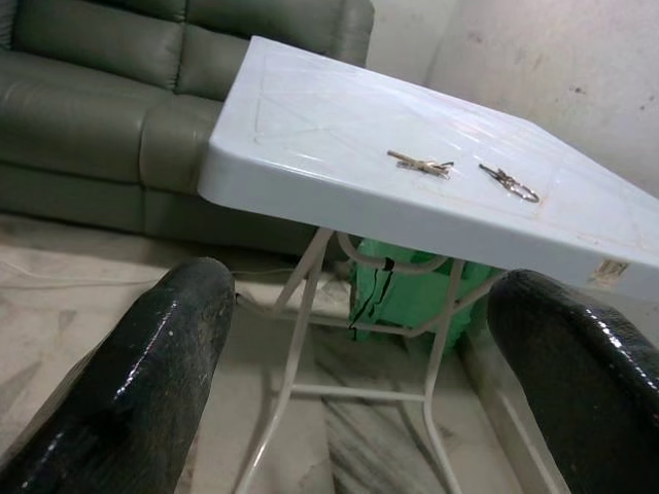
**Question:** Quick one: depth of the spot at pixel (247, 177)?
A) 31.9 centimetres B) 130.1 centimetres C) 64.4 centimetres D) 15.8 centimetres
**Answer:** A) 31.9 centimetres

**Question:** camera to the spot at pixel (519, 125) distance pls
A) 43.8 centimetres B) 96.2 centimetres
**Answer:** B) 96.2 centimetres

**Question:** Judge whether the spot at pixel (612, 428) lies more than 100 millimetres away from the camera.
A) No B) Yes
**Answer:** A) No

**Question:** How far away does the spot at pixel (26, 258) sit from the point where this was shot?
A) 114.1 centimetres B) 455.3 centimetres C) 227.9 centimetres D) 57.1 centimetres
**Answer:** A) 114.1 centimetres

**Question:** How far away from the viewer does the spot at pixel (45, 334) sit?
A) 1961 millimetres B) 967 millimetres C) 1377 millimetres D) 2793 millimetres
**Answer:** B) 967 millimetres

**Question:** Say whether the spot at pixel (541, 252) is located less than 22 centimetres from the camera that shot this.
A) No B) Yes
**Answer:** A) No

